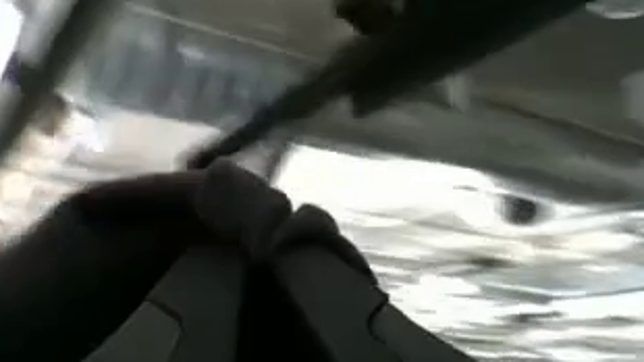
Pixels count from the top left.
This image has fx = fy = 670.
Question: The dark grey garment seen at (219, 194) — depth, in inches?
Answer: 4.0 in

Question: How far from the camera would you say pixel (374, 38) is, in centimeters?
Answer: 60.4 cm

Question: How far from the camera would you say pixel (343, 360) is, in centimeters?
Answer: 6.6 cm

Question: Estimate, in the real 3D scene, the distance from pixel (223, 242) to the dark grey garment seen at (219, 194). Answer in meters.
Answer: 0.009 m

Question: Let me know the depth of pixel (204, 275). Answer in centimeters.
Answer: 8.2 cm

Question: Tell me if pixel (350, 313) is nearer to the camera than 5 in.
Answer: Yes

